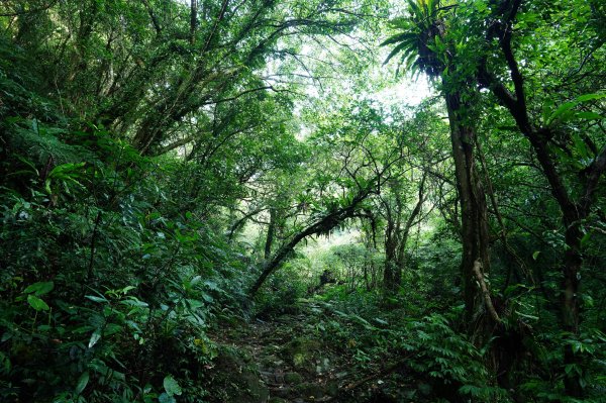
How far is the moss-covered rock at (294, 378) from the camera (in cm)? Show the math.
Endpoints: (284, 378), (301, 378)
True size: about 26.0 cm
Size in pixels = 301 - 284 = 17 px
Focal length: about 310 px
Distance = focal length * true size / size in pixels = 310 * 26.0 / 17 = 474.1 cm
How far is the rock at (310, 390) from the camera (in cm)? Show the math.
Endpoints: (297, 389), (323, 389)
True size: about 35.5 cm
Size in pixels = 323 - 297 = 26 px
Distance = focal length * true size / size in pixels = 310 * 35.5 / 26 = 423.3 cm
